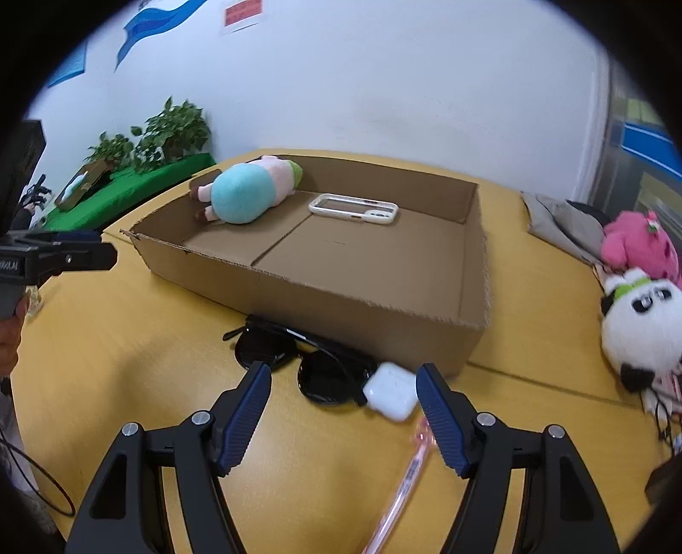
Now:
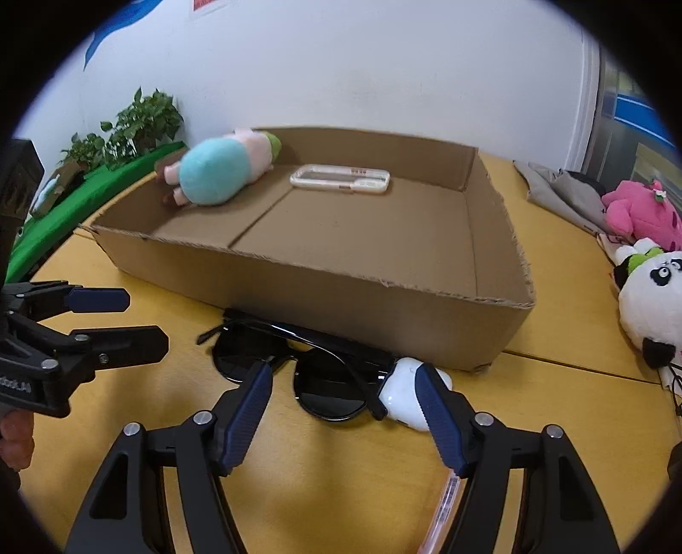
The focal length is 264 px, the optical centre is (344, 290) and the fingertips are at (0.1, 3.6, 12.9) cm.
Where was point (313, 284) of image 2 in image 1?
[322, 301]
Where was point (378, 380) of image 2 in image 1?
[363, 378]
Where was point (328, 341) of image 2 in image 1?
[328, 345]
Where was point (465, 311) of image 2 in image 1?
[435, 329]
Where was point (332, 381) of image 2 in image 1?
[328, 376]
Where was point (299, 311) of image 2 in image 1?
[307, 321]
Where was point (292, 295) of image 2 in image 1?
[306, 308]
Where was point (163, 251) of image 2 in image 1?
[196, 263]
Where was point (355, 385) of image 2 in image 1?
[345, 380]
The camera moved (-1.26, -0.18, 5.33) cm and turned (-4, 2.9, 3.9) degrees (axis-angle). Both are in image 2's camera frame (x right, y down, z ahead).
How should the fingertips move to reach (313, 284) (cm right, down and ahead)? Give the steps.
In image 1: (322, 301)
Lens distortion: too large to triangulate
Estimated depth: about 14.1 cm
Right of the camera = (x - centre x) * depth / focal length = (313 - 344) * 14.1 / 264 = -1.7 cm
Down from the camera = (y - centre y) * depth / focal length = (284 - 290) * 14.1 / 264 = -0.3 cm
From the fingertips = (right, down, depth) - fingertips = (-1.7, -0.3, 14.1) - (0.1, 3.6, 12.9) = (-1.8, -3.9, 1.2) cm
Would the fingertips close on that exact spot? no
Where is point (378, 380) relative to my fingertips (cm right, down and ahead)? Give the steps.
In image 1: (363, 378)
Lens distortion: small
Corrected for the turn = (363, 378) rotated by (4, -2.9, -3.9) degrees = (355, 357)
Shift in x = 355 - 378 = -23 px
Pixels from centre = 355 - 344 = 11 px
Depth = (focal length * move right - pixels from centre * move ahead) / shift = (264 * (-1.26) - 11 * 5.33) / (-23) = (-332.64 - 58.63) / (-23) = -391.27 / (-23) = 17.0 cm
Right of the camera: about 2.3 cm
Down from the camera: about 6.1 cm
From the fingertips = (right, down, depth) - fingertips = (2.3, 6.1, 17.0) - (0.1, 3.6, 12.9) = (2.2, 2.5, 4.1) cm
Would the fingertips close on that exact spot? no
